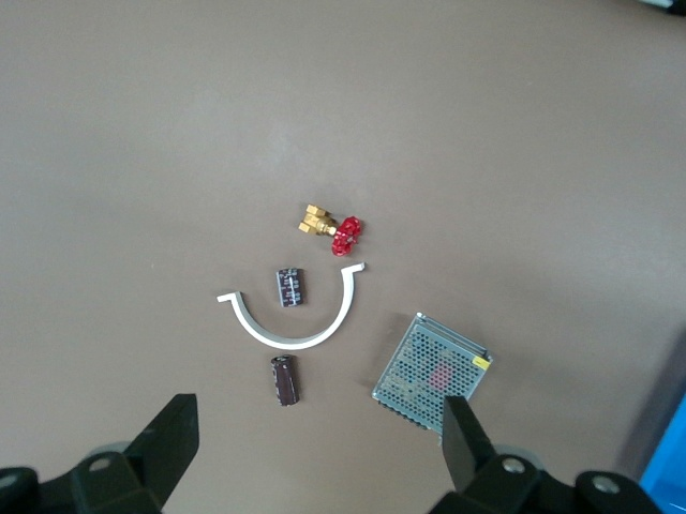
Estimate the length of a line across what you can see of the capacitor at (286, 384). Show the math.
Real size ~ 6.6 cm
Edge pixels: (282, 356), (290, 404)
Size in the image = sqrt((290 - 282)**2 + (404 - 356)**2) = 49 px
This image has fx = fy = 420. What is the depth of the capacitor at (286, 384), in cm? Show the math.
Depth = focal length * real size / size in the image = 420 * 6.6 / 49 = 56.6 cm
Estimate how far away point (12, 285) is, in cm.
61.9
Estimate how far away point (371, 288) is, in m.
0.540
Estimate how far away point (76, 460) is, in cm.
63.9
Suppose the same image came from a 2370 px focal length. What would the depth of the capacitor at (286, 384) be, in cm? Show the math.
Depth = focal length * real size / size in the image = 2370 * 6.6 / 49 = 319.2 cm
